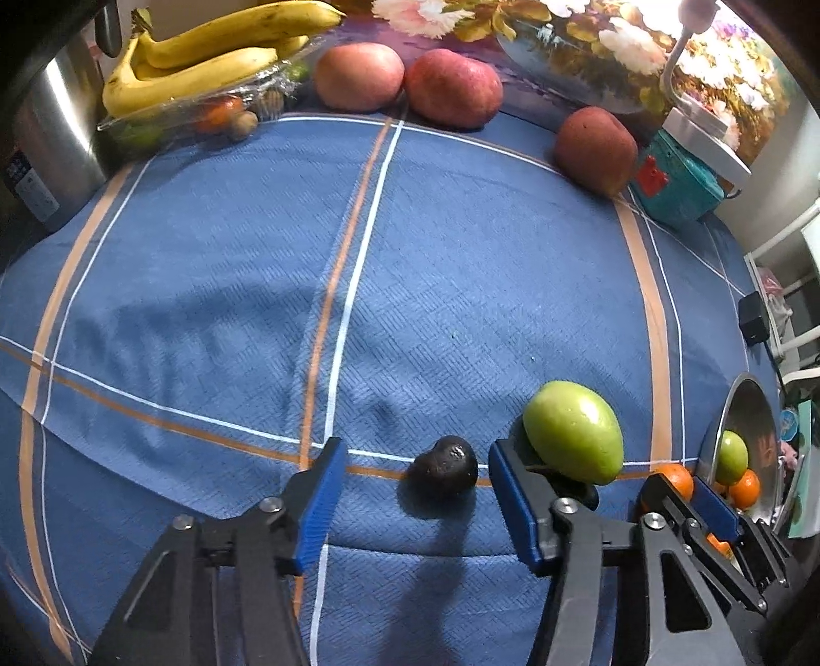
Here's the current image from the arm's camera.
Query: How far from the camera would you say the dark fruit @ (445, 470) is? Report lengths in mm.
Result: 116mm
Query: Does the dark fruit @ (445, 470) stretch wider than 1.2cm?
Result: yep
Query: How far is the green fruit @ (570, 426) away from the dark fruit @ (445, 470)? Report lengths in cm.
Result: 5cm
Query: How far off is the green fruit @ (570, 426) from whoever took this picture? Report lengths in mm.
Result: 113mm
